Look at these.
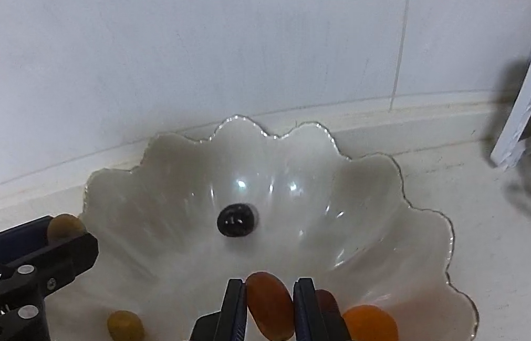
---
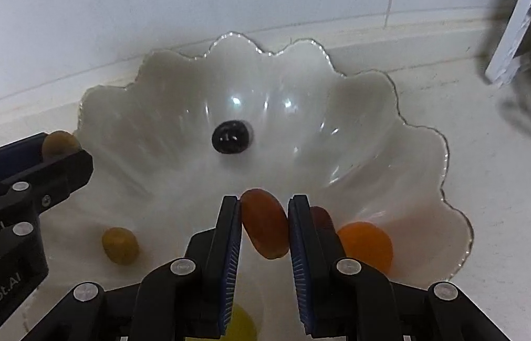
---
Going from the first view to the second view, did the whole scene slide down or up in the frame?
up
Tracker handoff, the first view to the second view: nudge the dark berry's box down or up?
up
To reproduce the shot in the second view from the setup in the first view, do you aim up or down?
down
